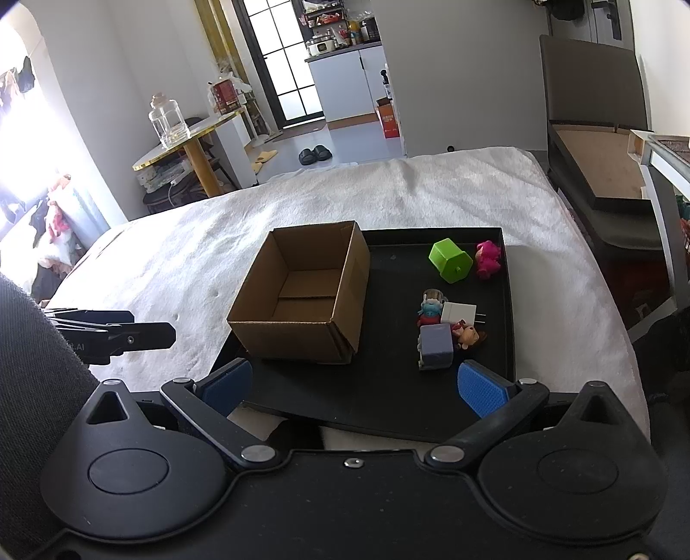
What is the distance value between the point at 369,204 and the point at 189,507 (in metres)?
0.681

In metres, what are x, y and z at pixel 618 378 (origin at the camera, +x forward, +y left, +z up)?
(0.263, -0.306, -0.112)

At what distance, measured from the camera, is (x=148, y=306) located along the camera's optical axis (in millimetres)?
612

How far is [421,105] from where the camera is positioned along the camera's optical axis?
1.426 m

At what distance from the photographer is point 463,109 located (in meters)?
1.392

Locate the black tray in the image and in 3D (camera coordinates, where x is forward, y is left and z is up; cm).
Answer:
(380,387), at (35.9, -3.0, -12.4)

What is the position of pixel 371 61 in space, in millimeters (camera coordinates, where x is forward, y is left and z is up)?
(2167, -138, 1803)

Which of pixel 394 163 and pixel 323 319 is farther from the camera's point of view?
pixel 394 163

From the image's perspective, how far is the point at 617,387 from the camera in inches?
10.11

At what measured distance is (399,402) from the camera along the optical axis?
33.8cm

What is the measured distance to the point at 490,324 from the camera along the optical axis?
37.9 cm

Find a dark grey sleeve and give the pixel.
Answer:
[30,366]

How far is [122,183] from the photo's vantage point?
1.400m

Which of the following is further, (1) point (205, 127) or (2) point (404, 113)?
(2) point (404, 113)

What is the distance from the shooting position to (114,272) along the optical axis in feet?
2.680

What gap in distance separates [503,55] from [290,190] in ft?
4.149

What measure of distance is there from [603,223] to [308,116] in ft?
10.411

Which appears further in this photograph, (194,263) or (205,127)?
(205,127)

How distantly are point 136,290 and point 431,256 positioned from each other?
718 millimetres
